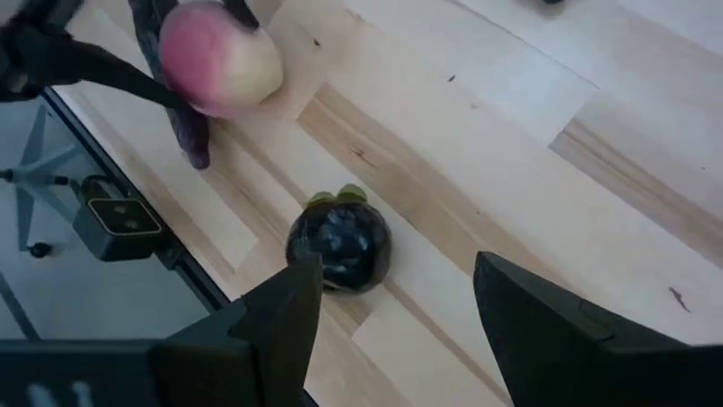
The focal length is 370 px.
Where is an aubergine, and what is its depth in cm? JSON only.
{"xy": [340, 230], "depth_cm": 21.1}
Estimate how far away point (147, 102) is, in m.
0.336
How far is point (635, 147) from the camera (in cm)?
20.5
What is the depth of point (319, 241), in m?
0.211
